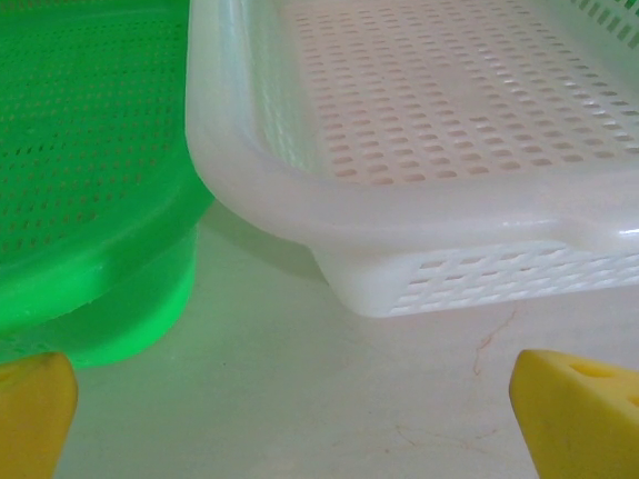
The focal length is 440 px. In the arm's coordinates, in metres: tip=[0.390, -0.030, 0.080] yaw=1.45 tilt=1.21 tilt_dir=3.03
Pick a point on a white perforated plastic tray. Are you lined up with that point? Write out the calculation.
White perforated plastic tray: pixel (406, 135)
Spot straight below the gripper: (302, 459)
Gap right in the picture ~ 0.061 m
Gap up in the picture ~ 0.150 m
Picture right, in the arm's axes = (cos(yaw), sin(yaw)) = (cos(1.45), sin(1.45)) = (0.121, 0.993)
Picture up, in the arm's axes = (-sin(yaw), cos(yaw)) = (-0.993, 0.121)
Move = gap right * picture right + gap up * picture up = 0.061 * (0.121, 0.993) + 0.150 * (-0.993, 0.121) = (-0.142, 0.079) m
Goal = tip + move = (0.390, -0.030) + (-0.142, 0.079) = (0.248, 0.049) m
Distance to move = sqrt((-0.142)**2 + 0.079**2) = 0.162 m
Lined up (within 0.02 m)? 0.162 >= 0.02, so no
